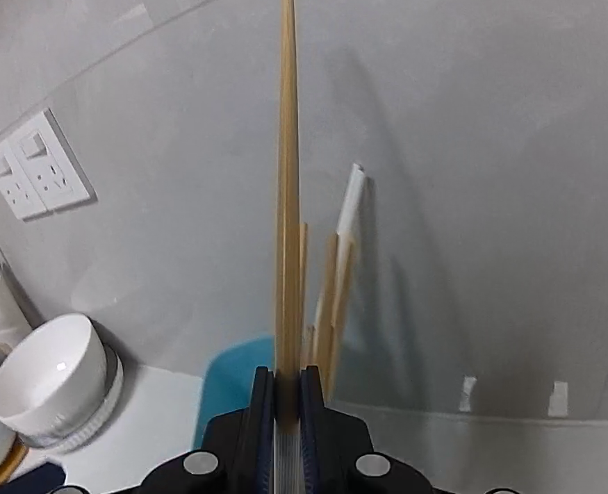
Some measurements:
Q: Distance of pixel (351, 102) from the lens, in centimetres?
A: It's roughly 20.2 centimetres from the lens.
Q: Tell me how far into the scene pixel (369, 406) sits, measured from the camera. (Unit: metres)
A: Its depth is about 0.357 metres.
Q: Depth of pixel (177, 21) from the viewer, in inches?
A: 8.1 inches from the camera.
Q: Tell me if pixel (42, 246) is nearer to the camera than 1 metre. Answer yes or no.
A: Yes
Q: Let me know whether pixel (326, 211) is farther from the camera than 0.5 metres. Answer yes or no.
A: No
